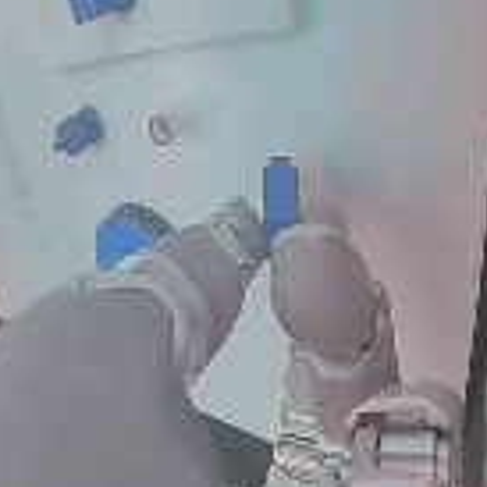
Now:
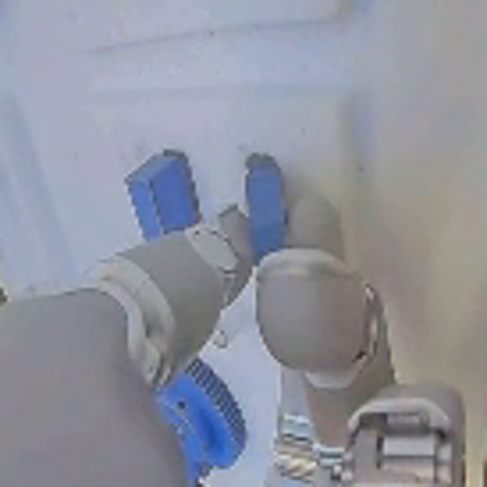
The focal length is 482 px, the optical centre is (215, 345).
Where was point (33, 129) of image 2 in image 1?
out of view
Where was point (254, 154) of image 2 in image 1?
out of view
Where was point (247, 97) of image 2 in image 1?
out of view
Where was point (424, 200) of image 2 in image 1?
out of view
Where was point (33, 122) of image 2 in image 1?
out of view
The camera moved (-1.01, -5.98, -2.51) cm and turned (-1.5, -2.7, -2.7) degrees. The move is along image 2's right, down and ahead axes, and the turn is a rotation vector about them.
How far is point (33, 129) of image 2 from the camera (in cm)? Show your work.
In image 1: out of view, so can't triangulate
Estimated depth ≈ 21.3 cm
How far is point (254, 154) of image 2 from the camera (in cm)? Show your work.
In image 1: out of view, so can't triangulate
Estimated depth ≈ 13.1 cm
